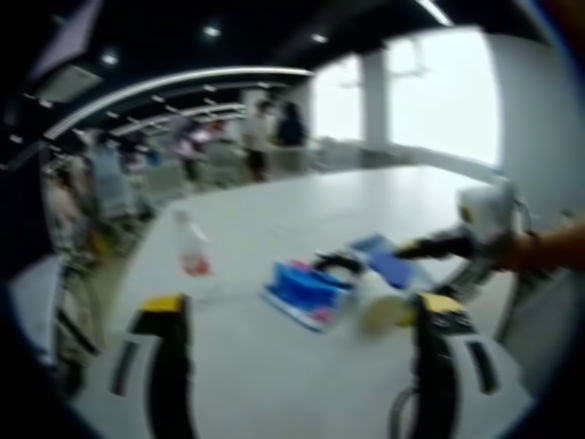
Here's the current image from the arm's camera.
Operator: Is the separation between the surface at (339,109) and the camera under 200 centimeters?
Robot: No
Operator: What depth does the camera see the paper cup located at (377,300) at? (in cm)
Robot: About 22.7 centimeters
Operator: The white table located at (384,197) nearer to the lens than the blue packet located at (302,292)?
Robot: No
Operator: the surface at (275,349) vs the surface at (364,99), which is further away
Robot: The surface at (364,99)
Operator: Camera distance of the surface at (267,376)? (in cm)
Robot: About 18.1 centimeters
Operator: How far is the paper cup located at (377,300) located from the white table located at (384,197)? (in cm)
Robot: About 65.6 centimeters
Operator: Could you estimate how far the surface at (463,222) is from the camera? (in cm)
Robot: About 17.4 centimeters
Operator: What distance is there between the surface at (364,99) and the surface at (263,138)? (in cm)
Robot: About 184.3 centimeters
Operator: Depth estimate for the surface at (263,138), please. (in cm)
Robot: About 264.7 centimeters
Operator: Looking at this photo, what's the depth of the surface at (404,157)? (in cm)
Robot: About 228.5 centimeters
